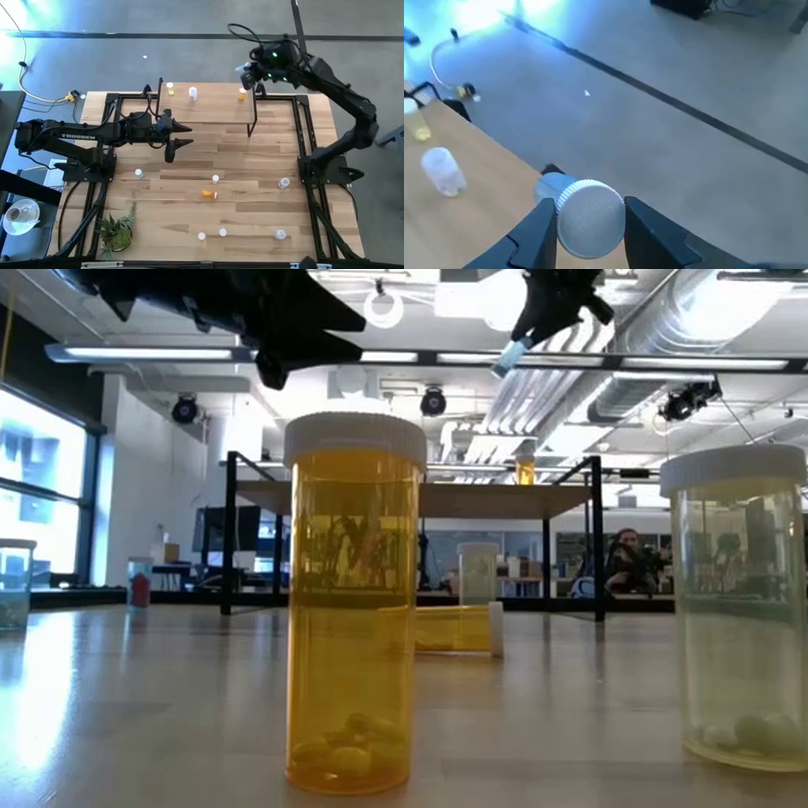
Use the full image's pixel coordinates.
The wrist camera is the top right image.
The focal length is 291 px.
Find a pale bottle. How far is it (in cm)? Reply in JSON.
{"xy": [586, 214], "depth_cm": 9.4}
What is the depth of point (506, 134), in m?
1.622
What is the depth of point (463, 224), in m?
0.329
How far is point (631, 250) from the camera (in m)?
0.089
